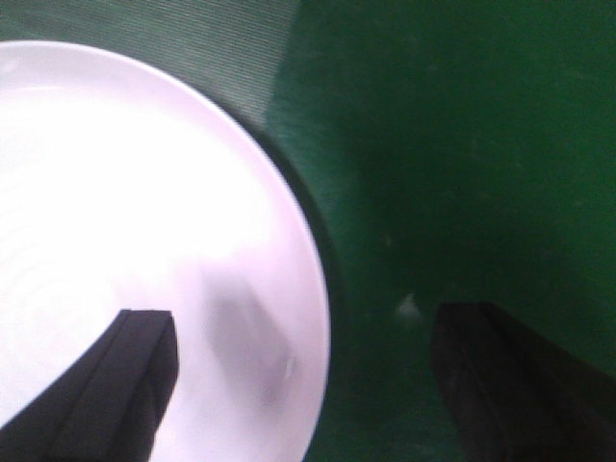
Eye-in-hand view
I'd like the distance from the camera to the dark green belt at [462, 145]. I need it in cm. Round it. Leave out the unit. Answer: 17
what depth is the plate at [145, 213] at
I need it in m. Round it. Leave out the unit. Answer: 0.17
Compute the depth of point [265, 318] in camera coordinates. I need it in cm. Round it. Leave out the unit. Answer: 17
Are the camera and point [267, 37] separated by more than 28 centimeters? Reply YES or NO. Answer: NO.
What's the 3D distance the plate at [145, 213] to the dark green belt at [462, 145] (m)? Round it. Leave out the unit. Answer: 0.12
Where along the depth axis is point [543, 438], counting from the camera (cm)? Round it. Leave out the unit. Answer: 7
